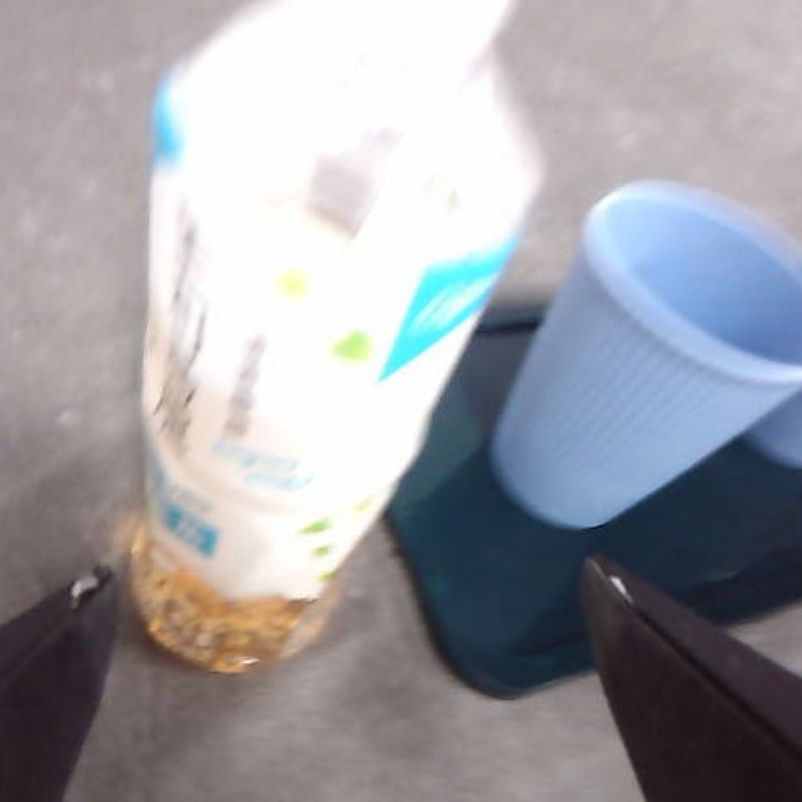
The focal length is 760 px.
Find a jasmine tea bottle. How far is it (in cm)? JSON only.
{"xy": [293, 335], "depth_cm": 11.8}
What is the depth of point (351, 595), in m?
0.258
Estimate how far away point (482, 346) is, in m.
0.345
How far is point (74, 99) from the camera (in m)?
0.391
